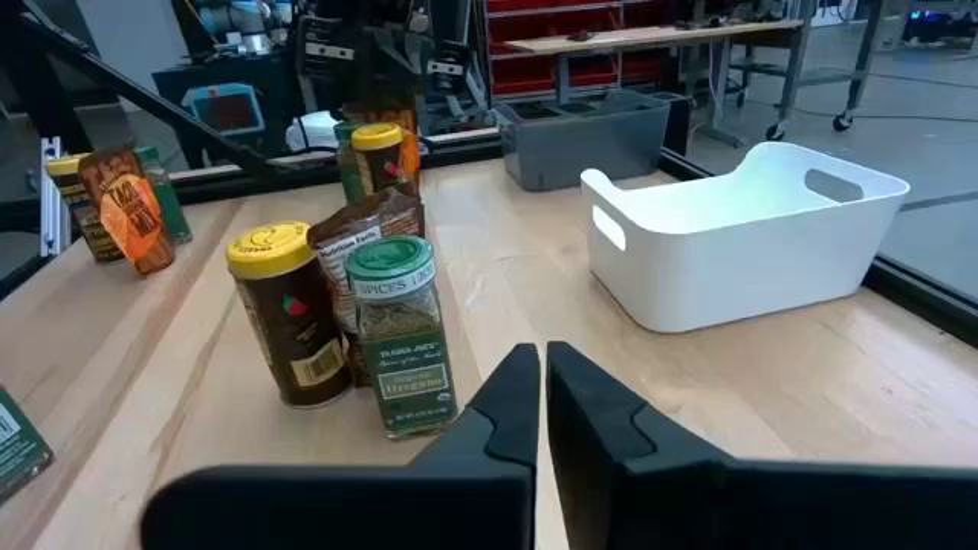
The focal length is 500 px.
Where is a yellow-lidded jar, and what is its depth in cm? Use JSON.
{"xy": [272, 265], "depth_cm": 25.8}
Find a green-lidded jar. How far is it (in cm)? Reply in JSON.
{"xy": [391, 265], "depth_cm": 23.5}
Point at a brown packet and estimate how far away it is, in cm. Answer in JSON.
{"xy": [385, 214], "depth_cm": 28.4}
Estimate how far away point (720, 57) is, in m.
3.474
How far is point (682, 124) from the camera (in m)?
2.561
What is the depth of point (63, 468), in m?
0.282
